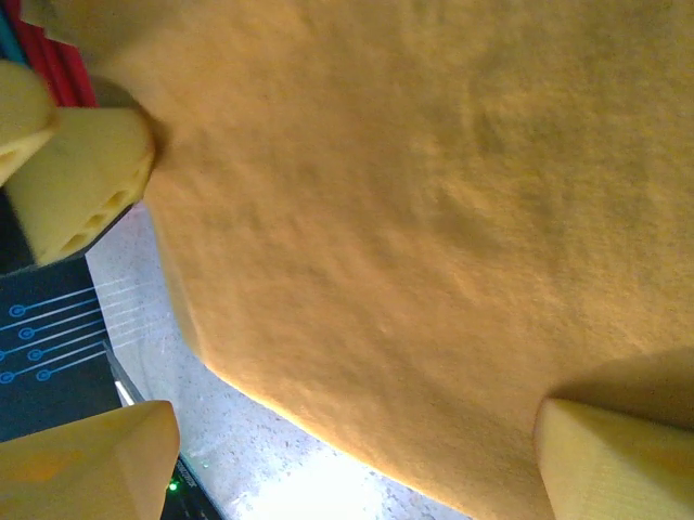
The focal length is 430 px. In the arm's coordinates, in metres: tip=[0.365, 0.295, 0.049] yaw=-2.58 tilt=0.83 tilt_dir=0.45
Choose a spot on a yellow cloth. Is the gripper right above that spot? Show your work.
Yellow cloth: pixel (420, 205)
Spot straight below the gripper: (438, 366)
Error right in the picture ≈ -0.008 m
Error up in the picture ≈ 0.042 m
Picture right, in the arm's axes = (cos(yaw), sin(yaw)) = (cos(-2.58), sin(-2.58)) = (-0.846, -0.533)
Picture up, in the arm's axes = (-sin(yaw), cos(yaw)) = (0.533, -0.846)
Move = error right × picture right + error up × picture up = -0.008 × (-0.846, -0.533) + 0.042 × (0.533, -0.846) = (0.029, -0.031) m
Target = tip + move = (0.365, 0.295) + (0.029, -0.031) = (0.394, 0.264) m
Length of the move = √(0.029² + (-0.031)²) = 0.042 m
Lined up (within 0.02 m)? 0.042 ≥ 0.02, so no
